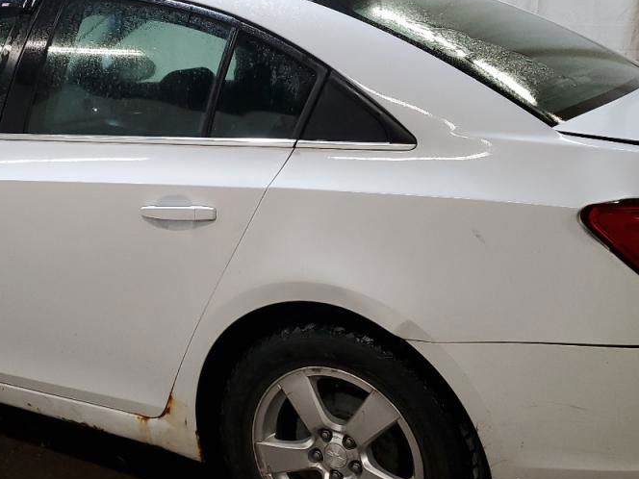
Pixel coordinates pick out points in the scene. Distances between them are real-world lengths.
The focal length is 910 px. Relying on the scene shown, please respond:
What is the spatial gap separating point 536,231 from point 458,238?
0.49 ft

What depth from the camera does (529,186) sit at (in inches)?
72.4

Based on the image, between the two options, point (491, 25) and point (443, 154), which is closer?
point (443, 154)

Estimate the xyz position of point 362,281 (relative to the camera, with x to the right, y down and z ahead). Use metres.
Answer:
(0.09, 0.09, 1.94)

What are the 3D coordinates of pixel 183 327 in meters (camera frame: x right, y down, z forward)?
(-0.33, 0.21, 2.19)

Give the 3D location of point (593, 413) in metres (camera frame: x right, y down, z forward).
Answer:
(0.53, 0.34, 1.85)

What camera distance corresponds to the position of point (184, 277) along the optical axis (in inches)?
84.5

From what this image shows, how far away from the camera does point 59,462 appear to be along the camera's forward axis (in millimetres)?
2749

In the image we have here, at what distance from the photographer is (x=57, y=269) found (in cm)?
230

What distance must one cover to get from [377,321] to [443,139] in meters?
0.40

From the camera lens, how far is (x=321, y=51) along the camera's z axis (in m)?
2.09

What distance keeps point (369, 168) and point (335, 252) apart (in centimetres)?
19

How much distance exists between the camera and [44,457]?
9.10 feet

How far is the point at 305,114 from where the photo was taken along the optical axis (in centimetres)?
208

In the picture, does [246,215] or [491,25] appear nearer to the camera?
[246,215]

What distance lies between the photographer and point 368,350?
6.52 feet

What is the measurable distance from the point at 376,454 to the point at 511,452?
335 mm

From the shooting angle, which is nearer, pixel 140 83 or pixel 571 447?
pixel 571 447

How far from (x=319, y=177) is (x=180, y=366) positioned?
607 millimetres

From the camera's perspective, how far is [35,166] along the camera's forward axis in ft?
7.61

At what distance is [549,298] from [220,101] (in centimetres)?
89
